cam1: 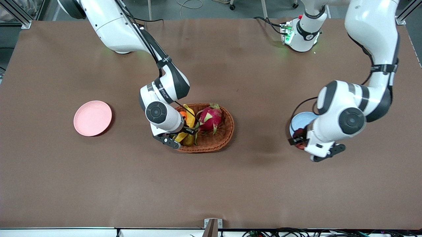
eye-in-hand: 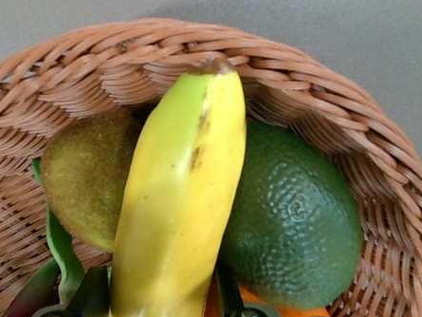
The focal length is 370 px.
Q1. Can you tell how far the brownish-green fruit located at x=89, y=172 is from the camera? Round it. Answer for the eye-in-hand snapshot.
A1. approximately 15 centimeters

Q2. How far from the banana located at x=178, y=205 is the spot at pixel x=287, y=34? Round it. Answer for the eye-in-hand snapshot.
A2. approximately 11 centimeters

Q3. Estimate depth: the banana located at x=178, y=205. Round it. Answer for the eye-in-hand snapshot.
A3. approximately 12 centimeters

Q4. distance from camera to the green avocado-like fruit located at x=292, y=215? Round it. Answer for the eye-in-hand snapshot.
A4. approximately 14 centimeters

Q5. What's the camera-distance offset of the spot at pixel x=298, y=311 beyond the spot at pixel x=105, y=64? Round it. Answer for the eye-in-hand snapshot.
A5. approximately 4 centimeters

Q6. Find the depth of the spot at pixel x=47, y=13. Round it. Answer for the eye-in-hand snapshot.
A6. approximately 18 centimeters

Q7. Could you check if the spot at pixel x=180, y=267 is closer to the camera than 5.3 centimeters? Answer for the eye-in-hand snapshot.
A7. nope

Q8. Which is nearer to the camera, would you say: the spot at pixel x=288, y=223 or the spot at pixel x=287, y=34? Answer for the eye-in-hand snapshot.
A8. the spot at pixel x=288, y=223

